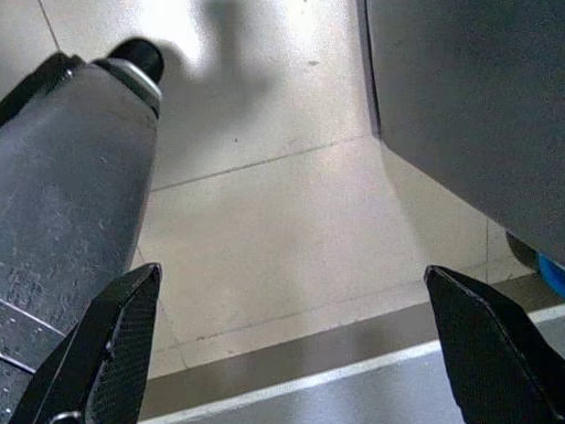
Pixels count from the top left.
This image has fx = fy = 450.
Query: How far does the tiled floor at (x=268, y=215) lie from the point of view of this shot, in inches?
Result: About 27.8 in
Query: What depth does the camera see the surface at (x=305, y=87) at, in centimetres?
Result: About 62.9 cm
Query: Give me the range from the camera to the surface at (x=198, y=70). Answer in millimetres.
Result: About 602 mm
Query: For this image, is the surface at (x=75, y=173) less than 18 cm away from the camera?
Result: Yes
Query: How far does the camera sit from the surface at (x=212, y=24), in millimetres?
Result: About 583 mm
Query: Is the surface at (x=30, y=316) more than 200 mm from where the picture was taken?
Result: No
